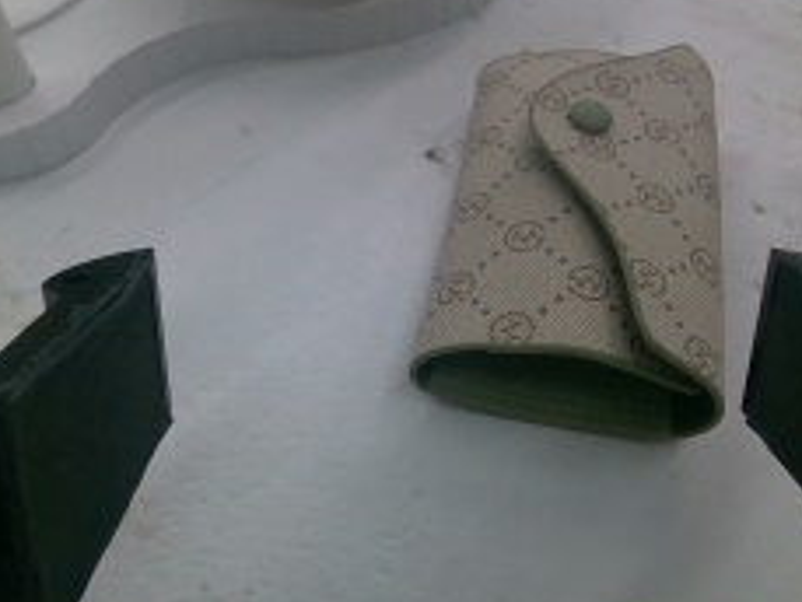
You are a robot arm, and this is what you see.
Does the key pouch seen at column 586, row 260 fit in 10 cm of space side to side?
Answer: yes
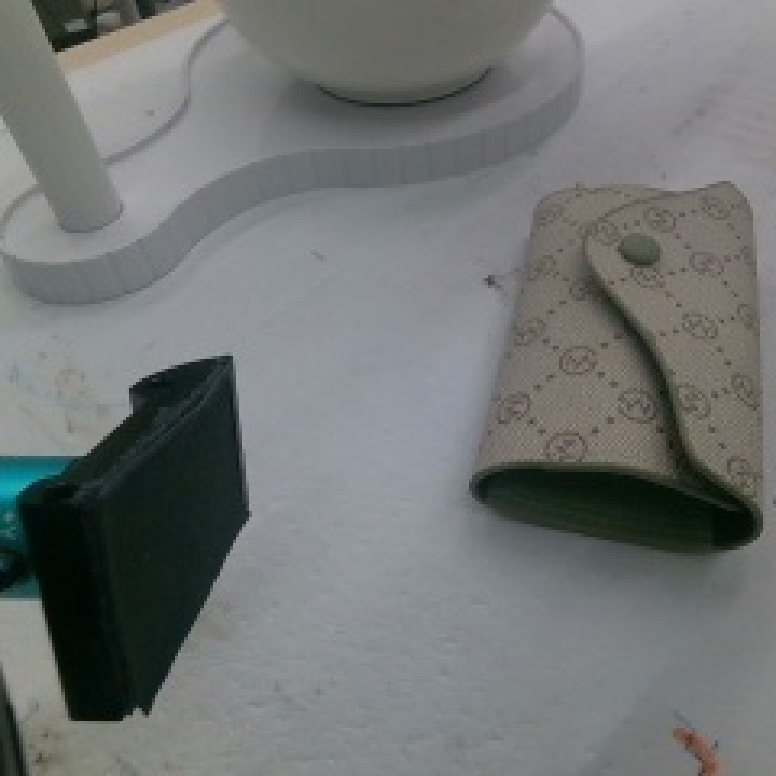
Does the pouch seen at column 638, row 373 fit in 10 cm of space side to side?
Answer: yes
